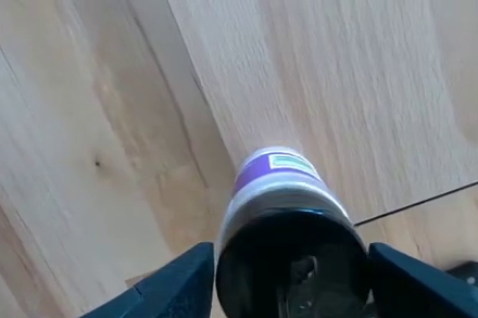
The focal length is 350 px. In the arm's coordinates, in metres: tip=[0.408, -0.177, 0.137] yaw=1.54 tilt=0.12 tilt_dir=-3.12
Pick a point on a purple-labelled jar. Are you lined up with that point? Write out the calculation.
Purple-labelled jar: at (277, 185)
Where the gripper would land: (293, 256)
Gap right in the image ≈ -0.005 m
Gap up in the image ≈ 0.020 m
Image right, in the arm's axes = (cos(yaw), sin(yaw)) = (cos(1.54), sin(1.54)) = (0.031, 1.000)
Image up, in the arm's axes = (-sin(yaw), cos(yaw)) = (-1.000, 0.031)
Move = gap right × image right + gap up × image up = -0.005 × (0.031, 1.000) + 0.020 × (-1.000, 0.031) = (-0.020, -0.004) m
New position = tip + move = (0.408, -0.177) + (-0.020, -0.004) = (0.388, -0.181) m
Distance to move = √((-0.020)² + (-0.004)²) = 0.02040 m
Lined up (within 0.02 m)? 0.02040 ≥ 0.02, so no
